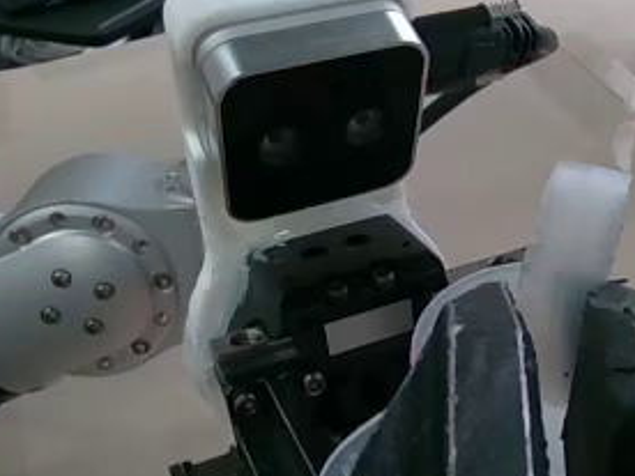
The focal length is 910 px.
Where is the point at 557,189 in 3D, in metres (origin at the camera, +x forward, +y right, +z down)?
(0.097, 0.026, -0.005)

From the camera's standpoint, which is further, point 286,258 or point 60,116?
point 60,116

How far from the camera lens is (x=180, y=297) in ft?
0.870

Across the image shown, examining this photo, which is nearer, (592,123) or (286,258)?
(286,258)

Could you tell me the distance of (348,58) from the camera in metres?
0.169

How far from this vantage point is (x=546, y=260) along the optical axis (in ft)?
0.312

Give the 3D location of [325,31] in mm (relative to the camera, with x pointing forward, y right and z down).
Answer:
(172, 2, -38)

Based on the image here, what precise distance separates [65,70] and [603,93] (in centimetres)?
34.8

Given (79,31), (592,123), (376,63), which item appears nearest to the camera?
(376,63)

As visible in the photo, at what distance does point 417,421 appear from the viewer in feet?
0.226

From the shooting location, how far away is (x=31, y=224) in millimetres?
257

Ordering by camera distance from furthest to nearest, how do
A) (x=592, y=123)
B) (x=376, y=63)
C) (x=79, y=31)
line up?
(x=79, y=31) > (x=592, y=123) > (x=376, y=63)

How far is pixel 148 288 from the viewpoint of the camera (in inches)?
10.18

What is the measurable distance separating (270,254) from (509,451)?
13.4cm

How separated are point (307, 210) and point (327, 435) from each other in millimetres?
50

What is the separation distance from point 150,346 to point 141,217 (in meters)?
0.041

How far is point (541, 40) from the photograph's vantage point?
0.207 m

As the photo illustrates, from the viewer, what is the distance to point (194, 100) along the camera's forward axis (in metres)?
0.179

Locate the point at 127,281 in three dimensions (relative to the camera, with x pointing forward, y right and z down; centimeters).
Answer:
(25.5, -5.1, 1.2)

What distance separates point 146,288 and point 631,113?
0.338 meters

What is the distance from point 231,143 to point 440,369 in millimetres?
106

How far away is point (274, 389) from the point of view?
17.7cm
